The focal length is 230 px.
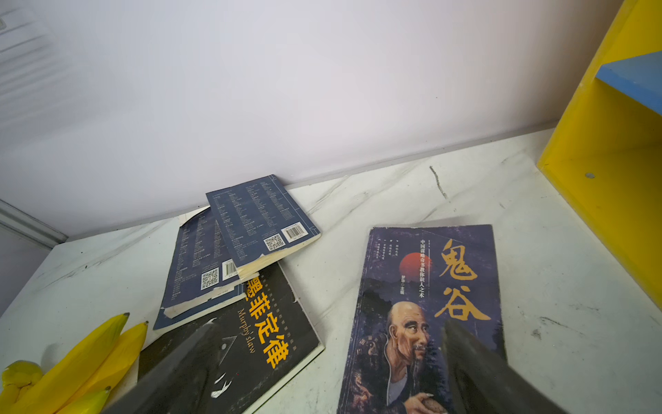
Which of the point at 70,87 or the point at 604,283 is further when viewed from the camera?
the point at 70,87

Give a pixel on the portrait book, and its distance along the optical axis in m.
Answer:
(429, 304), 0.260 m

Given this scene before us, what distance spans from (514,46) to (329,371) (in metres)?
0.47

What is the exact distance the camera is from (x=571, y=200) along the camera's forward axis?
0.996ft

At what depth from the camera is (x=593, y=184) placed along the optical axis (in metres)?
0.30

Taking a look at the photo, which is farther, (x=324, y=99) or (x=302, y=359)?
(x=324, y=99)

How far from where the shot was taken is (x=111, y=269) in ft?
1.45

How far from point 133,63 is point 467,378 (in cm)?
45.9

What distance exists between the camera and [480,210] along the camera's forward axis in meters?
0.33

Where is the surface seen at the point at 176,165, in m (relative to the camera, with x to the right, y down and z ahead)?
(-0.290, -0.063, 0.446)

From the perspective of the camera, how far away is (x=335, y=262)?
338 millimetres

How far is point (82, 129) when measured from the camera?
38.5 cm

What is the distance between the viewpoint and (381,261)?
308 millimetres

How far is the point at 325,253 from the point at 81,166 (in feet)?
1.59

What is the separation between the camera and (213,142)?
1.365ft

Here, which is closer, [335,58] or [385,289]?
[385,289]

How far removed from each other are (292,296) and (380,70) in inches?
12.74

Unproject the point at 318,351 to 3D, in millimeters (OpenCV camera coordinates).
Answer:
(-10, 158, 262)
